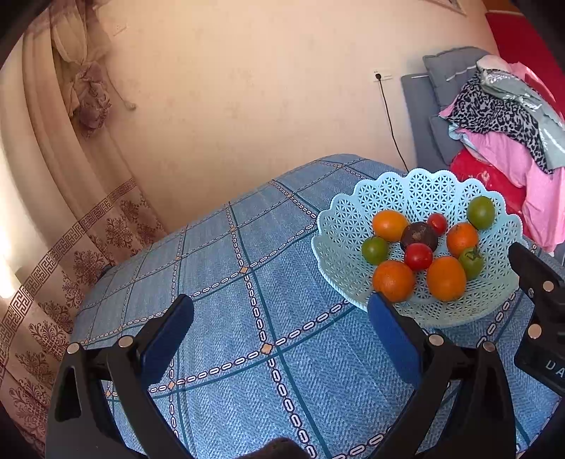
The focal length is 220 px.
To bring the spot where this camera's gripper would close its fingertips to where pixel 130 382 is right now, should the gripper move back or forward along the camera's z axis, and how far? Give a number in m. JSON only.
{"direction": "back", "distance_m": 0.088}

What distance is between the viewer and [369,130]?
3.700 ft

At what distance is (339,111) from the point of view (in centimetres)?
104.0

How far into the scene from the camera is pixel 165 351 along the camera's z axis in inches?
2.83

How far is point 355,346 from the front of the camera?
0.160m

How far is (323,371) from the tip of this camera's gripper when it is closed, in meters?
0.093

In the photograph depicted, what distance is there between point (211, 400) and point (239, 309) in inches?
4.53

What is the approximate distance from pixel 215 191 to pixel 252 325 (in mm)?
987

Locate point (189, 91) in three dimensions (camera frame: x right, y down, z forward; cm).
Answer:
(-44.3, -68.7, 82.2)

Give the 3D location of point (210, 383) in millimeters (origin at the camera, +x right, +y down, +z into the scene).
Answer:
(-70, 153, 174)

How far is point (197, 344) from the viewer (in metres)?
0.219

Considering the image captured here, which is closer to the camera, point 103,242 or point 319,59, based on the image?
point 103,242

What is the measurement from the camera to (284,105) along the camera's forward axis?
969 millimetres

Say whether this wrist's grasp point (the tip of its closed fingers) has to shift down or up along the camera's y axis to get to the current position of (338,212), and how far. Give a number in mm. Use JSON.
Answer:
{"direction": "up", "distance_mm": 59}

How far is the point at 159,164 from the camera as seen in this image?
3.124ft

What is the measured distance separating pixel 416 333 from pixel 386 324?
0.056 feet

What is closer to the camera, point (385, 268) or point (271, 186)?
point (385, 268)

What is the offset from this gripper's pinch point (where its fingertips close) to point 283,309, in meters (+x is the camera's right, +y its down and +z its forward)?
(0.003, 0.048, 0.094)

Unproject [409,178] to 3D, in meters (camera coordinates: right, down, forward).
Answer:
(0.167, -0.071, 0.238)

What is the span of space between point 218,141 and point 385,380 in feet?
3.614

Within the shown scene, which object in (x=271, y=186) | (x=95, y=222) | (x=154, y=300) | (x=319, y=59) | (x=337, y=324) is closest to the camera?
(x=337, y=324)

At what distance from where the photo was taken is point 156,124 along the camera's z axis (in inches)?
33.56

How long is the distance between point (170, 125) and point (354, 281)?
1.088 meters

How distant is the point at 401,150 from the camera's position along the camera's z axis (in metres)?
1.235

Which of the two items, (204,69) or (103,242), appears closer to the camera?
(103,242)

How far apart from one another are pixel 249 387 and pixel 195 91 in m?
1.133

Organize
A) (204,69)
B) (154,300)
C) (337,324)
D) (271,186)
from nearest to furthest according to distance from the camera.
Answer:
(337,324)
(154,300)
(271,186)
(204,69)
